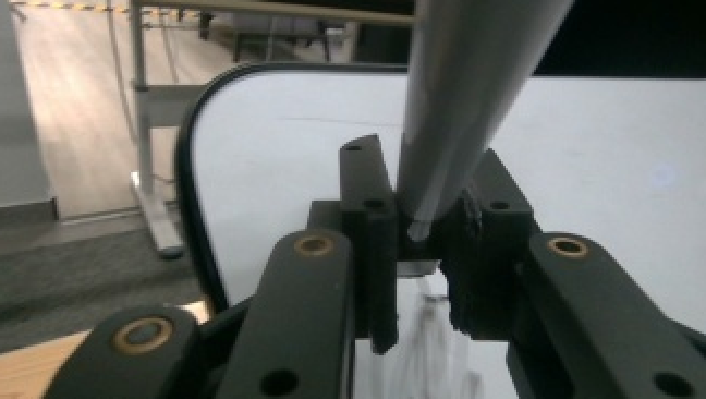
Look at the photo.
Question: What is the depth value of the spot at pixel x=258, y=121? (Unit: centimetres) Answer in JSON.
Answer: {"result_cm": 13.3}

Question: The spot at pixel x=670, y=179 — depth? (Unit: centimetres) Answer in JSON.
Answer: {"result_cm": 24.0}

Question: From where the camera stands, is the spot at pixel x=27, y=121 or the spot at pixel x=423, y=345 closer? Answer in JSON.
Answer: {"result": "spot at pixel x=423, y=345"}

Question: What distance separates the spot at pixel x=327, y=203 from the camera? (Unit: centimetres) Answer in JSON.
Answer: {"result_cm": 10.1}

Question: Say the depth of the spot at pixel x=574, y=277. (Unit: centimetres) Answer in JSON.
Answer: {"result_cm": 6.9}

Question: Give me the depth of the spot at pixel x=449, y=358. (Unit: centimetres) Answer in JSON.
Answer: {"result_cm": 12.8}

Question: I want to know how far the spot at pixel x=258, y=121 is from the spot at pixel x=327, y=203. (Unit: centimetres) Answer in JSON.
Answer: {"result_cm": 4.5}

